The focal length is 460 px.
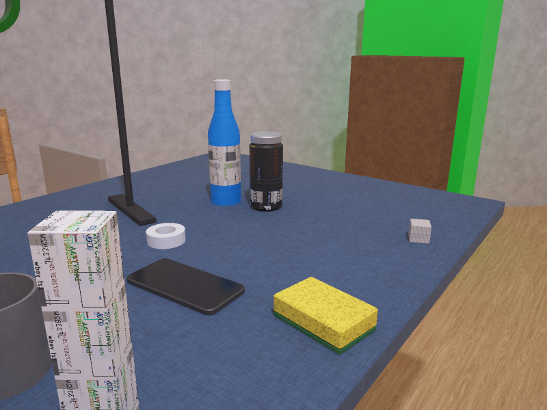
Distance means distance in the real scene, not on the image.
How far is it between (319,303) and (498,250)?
234.8 cm

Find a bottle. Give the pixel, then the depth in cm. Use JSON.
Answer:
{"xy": [224, 149], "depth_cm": 84.8}

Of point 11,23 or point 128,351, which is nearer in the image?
point 128,351

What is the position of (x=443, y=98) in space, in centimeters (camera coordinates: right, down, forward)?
(69.3, -43.6, 187.9)

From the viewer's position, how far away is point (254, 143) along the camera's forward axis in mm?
817

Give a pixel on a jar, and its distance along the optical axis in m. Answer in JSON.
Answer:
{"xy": [266, 171], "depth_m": 0.822}

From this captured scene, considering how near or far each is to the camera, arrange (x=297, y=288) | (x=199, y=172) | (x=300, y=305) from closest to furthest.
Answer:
(x=300, y=305) < (x=297, y=288) < (x=199, y=172)

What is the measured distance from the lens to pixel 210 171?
0.879 metres

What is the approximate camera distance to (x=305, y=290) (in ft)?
1.733

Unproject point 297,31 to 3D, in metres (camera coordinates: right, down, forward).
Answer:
(0.143, -1.023, 2.717)

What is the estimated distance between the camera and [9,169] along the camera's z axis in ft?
5.488

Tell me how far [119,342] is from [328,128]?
2.699 meters

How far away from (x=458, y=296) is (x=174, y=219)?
1647 mm

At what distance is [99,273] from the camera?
0.293 meters

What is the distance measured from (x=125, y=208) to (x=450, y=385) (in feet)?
4.102

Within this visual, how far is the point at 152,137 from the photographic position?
112.54 inches

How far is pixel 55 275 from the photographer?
294mm

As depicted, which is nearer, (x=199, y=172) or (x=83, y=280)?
(x=83, y=280)

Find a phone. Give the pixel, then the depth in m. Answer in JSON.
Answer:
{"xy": [187, 285], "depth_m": 0.576}

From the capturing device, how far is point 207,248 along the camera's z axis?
27.59 inches
